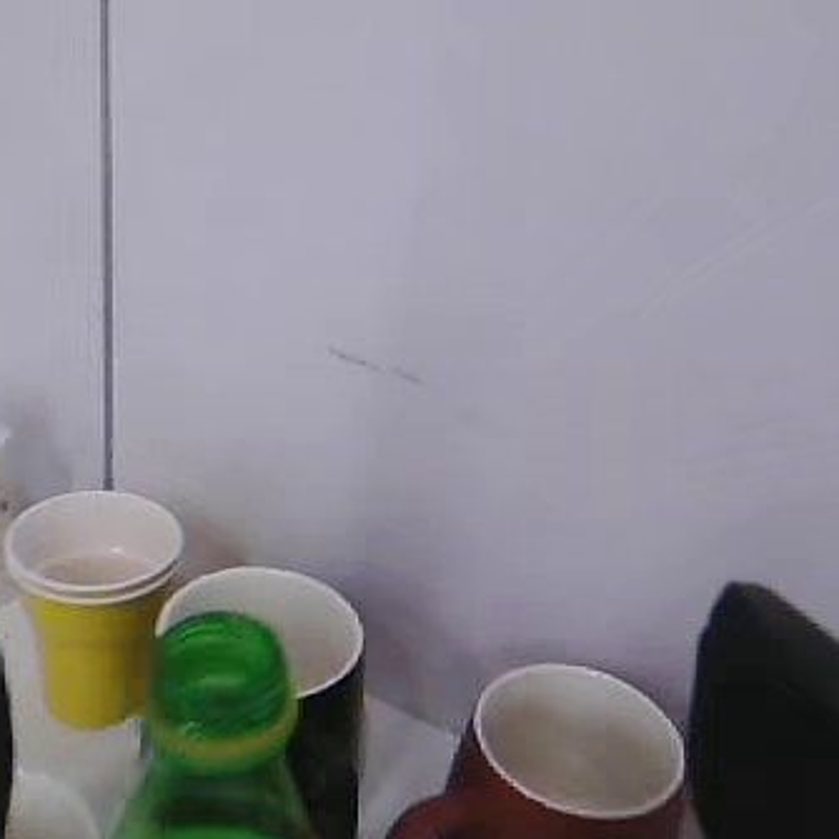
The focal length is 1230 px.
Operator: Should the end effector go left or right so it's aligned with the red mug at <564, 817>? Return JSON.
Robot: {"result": "right"}
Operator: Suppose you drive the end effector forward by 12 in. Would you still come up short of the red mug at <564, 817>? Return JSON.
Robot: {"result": false}
